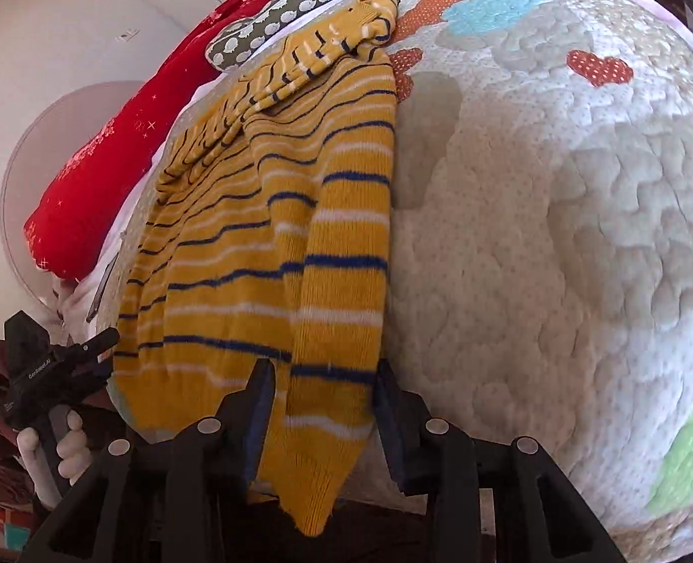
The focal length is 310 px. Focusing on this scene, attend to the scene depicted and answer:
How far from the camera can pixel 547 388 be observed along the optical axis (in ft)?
0.260

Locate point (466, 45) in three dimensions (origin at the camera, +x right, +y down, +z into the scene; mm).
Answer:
(90, -167, 160)

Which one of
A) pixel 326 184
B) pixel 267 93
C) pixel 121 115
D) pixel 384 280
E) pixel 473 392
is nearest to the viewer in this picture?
pixel 473 392

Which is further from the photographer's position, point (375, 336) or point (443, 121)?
point (443, 121)

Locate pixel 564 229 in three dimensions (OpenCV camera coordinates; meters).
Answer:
(0.080, -0.019, 0.091)

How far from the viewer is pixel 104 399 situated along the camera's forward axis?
1.345 feet

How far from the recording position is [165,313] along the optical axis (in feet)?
0.635

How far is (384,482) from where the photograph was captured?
0.101 meters

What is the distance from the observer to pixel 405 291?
11.8cm

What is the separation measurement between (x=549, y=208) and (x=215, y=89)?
27.47 inches

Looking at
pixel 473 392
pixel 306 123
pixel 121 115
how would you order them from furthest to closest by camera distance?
pixel 121 115
pixel 306 123
pixel 473 392

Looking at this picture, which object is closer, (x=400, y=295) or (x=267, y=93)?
(x=400, y=295)

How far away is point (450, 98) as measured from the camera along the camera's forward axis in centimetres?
15.1

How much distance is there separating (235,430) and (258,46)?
788mm

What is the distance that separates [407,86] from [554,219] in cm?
14.1

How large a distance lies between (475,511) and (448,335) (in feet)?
0.212

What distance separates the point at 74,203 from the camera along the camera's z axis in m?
0.588

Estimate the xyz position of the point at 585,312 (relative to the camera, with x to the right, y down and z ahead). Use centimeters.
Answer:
(7.8, 1.0, 7.7)

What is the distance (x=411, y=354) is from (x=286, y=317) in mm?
61

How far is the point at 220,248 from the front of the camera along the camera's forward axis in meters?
0.188

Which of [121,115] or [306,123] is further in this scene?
[121,115]

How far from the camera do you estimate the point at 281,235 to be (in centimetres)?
13.5

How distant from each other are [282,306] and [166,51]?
8.272ft
